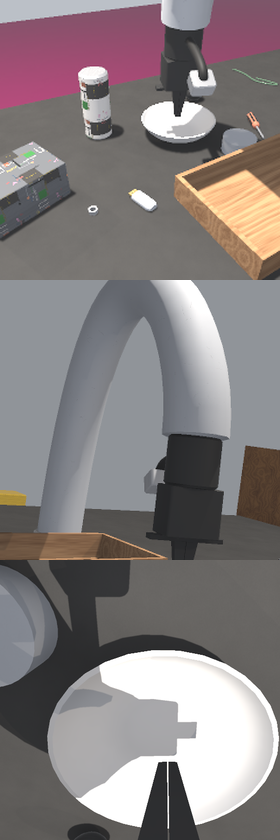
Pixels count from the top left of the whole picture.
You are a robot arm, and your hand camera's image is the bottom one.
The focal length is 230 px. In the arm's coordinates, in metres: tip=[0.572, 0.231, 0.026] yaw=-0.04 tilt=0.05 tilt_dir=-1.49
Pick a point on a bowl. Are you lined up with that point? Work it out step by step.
Bowl: pixel (162, 724)
Where the gripper would land: (167, 731)
Gap right in the picture ≈ -0.003 m
Gap up in the picture ≈ 0.007 m
Picture right, in the arm's axes = (cos(yaw), sin(yaw)) = (cos(-0.04), sin(-0.04)) = (0.999, -0.040)
Picture up, in the arm's axes = (-sin(yaw), cos(yaw)) = (0.040, 0.999)
Move = gap right * picture right + gap up * picture up = -0.003 * (0.999, -0.040) + 0.007 * (0.040, 0.999) = (-0.003, 0.007) m
New position = tip + move = (0.572, 0.231) + (-0.003, 0.007) = (0.569, 0.238) m
Distance to move = sqrt((-0.003)^2 + 0.007^2) = 0.008 m
Lined up (within 0.02 m)? 0.008 < 0.02, so yes
